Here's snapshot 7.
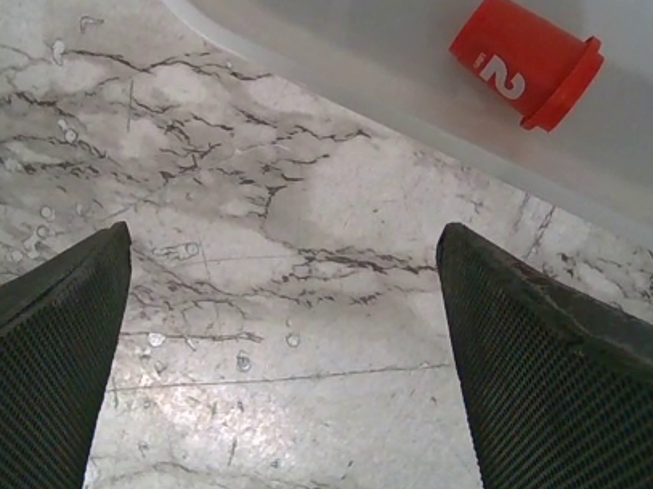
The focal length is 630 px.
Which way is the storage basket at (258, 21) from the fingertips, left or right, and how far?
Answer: Left: 0.3 in.
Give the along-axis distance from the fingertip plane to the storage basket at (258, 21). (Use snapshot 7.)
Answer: 4.3 in.
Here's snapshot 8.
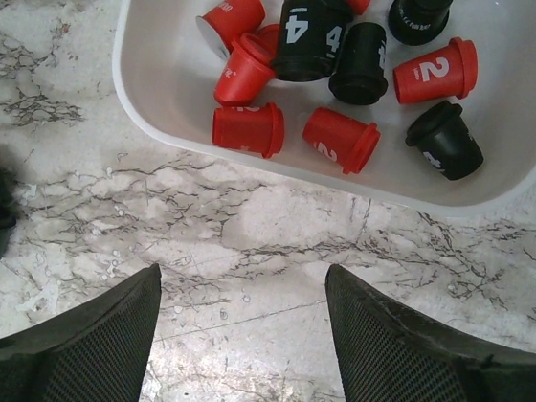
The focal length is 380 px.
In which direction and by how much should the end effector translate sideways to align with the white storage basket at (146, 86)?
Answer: Left: 2.4 in.
